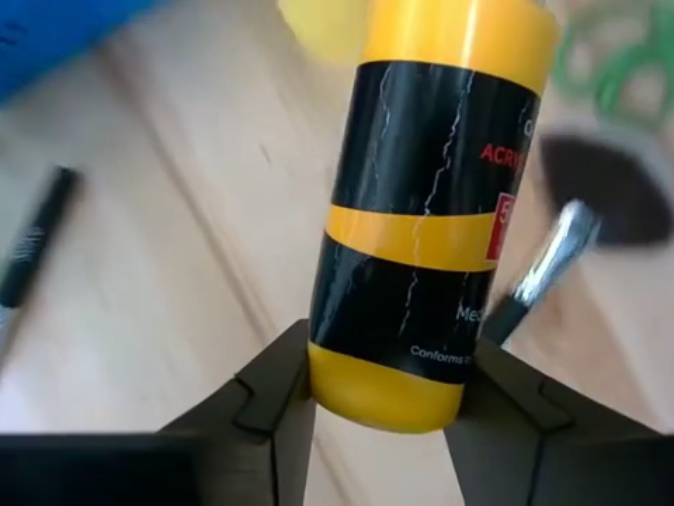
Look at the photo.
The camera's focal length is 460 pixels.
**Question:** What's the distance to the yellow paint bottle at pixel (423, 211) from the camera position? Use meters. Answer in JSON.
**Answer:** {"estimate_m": 0.072}

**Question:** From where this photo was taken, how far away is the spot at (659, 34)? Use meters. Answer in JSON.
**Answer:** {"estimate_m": 0.198}

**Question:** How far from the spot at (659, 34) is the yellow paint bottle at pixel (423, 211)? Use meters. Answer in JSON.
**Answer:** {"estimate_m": 0.200}

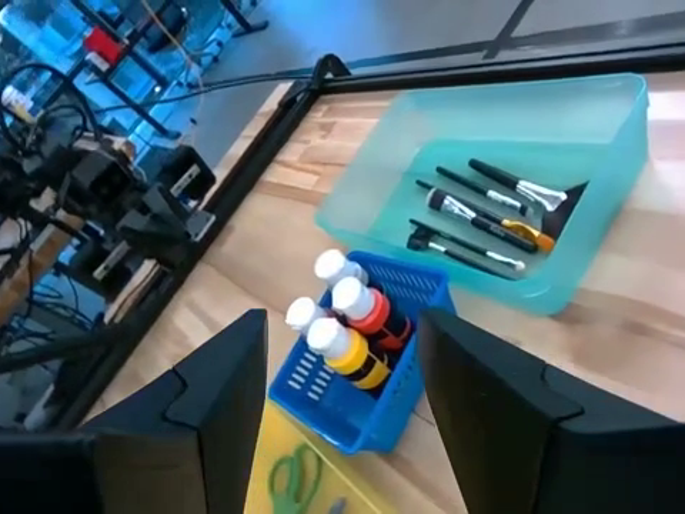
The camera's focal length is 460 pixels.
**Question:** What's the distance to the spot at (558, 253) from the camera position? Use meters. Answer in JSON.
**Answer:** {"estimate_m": 0.319}

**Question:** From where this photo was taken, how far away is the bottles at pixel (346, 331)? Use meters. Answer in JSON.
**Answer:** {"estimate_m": 0.348}

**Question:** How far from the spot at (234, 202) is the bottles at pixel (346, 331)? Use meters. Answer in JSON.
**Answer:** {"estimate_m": 0.472}

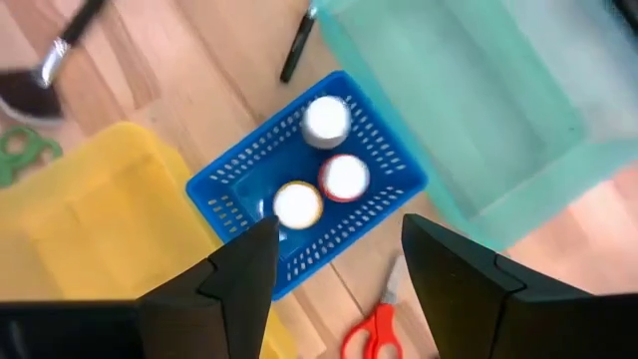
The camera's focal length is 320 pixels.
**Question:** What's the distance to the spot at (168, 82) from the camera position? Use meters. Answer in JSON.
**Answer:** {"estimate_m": 0.306}

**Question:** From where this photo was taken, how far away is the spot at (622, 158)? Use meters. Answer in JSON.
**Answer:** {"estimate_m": 0.247}

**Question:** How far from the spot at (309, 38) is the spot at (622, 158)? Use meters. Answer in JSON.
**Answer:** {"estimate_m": 0.276}

